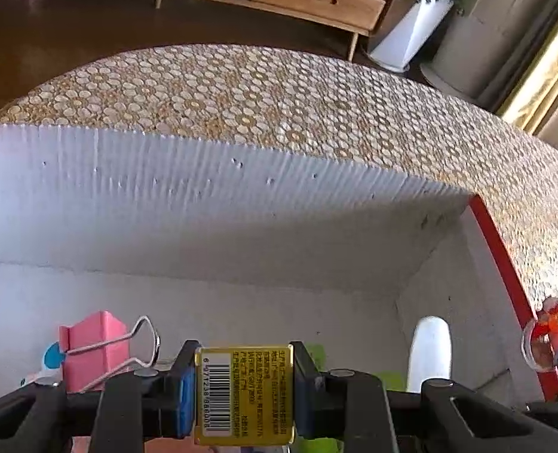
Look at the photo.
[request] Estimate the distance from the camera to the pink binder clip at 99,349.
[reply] 18.2 cm.
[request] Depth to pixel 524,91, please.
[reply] 158.1 cm.
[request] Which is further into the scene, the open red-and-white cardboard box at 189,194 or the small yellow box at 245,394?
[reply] The open red-and-white cardboard box.
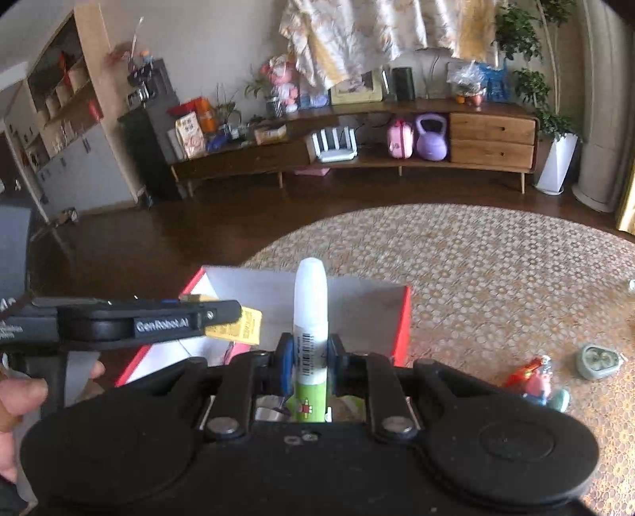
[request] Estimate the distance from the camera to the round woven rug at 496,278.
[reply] 40.3 cm.
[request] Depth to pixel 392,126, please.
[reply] 148.2 cm.
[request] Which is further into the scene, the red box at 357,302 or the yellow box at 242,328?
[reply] The red box.
